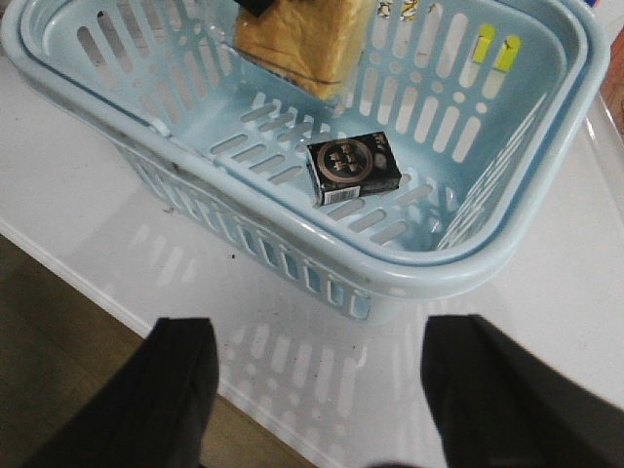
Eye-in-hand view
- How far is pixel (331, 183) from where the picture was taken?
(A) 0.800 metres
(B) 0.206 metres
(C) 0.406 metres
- C
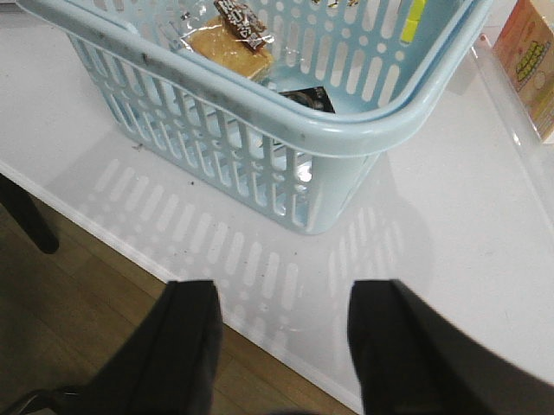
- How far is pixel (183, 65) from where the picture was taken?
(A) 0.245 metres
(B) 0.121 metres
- A
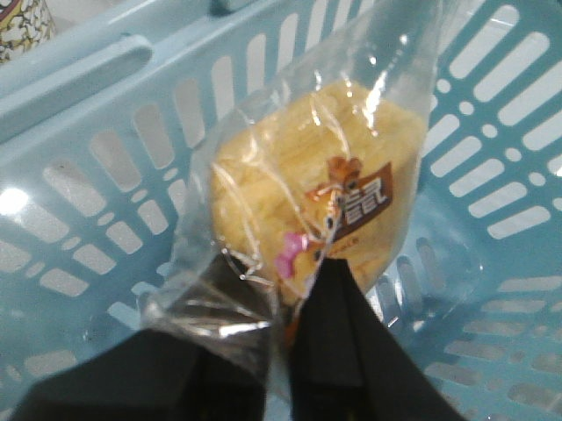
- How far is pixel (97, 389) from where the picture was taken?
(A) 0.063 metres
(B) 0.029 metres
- A
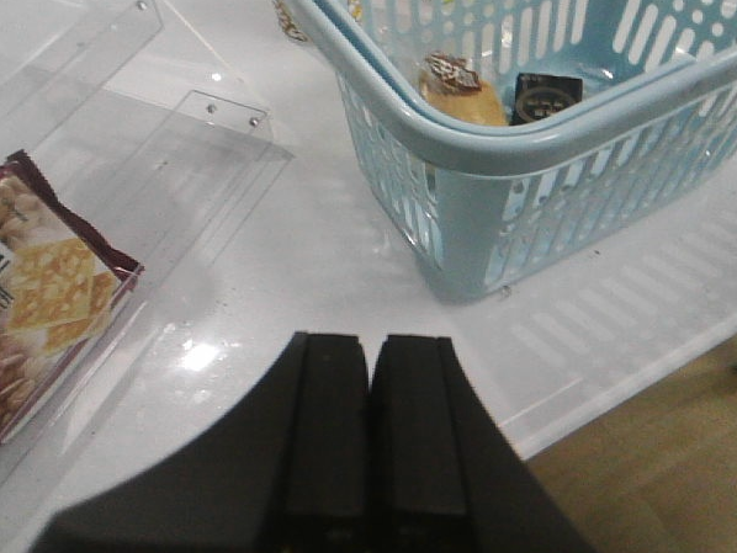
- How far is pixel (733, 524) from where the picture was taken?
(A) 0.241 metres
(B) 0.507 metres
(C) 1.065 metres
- C
